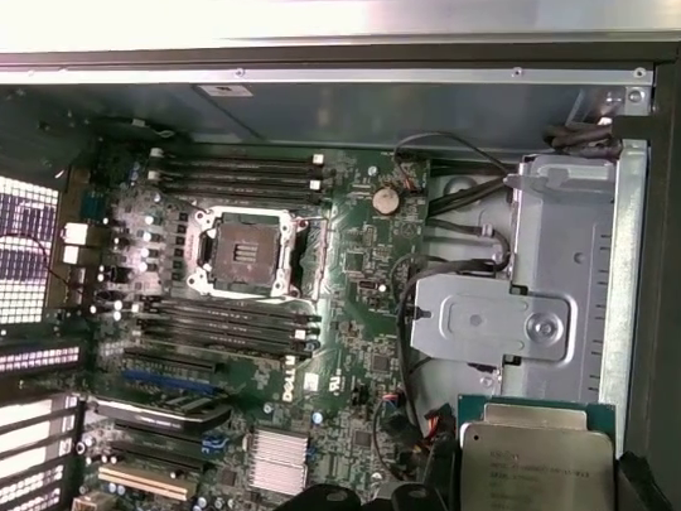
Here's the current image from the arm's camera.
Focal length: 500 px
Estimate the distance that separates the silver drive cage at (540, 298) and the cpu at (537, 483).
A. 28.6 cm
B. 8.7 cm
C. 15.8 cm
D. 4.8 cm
C. 15.8 cm
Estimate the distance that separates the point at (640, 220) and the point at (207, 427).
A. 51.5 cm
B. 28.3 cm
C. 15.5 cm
B. 28.3 cm
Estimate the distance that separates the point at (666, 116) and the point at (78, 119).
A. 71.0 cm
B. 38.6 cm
B. 38.6 cm
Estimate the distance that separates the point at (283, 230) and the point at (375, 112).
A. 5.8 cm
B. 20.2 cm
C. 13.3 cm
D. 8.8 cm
C. 13.3 cm
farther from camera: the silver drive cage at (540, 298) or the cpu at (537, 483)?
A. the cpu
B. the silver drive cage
B. the silver drive cage
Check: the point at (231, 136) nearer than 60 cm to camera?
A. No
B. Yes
B. Yes
